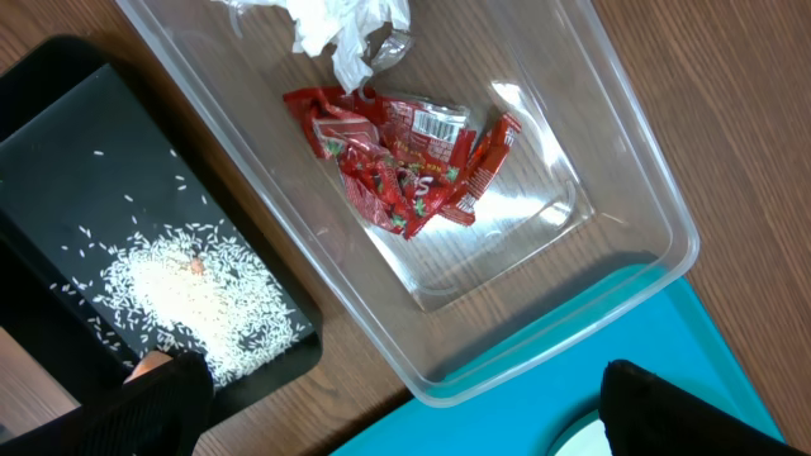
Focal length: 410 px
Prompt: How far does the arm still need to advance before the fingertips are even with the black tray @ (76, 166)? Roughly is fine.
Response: 22 centimeters

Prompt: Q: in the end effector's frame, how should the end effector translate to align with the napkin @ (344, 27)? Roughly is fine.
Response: 4 centimeters left; 7 centimeters up

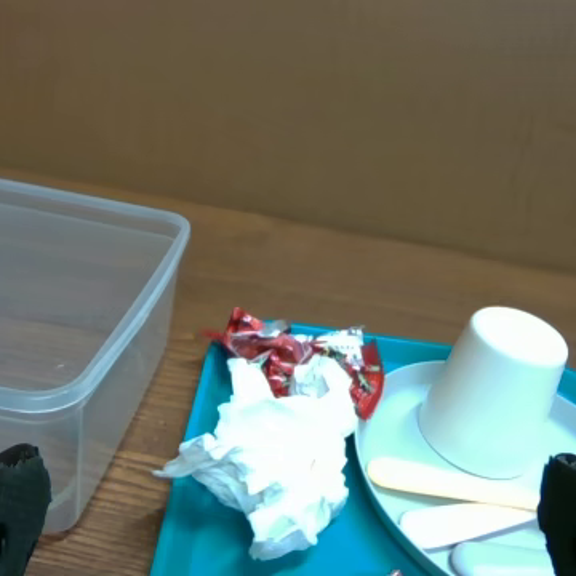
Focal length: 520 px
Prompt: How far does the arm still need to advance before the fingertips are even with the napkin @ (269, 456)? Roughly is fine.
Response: 11 centimeters

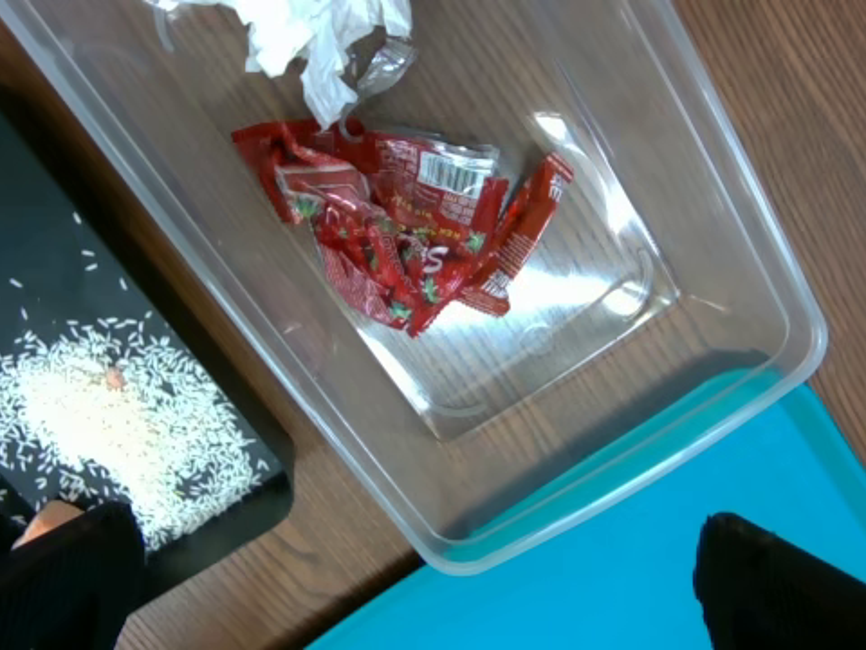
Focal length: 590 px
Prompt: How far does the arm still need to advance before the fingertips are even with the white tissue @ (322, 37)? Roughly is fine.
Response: 19 centimeters

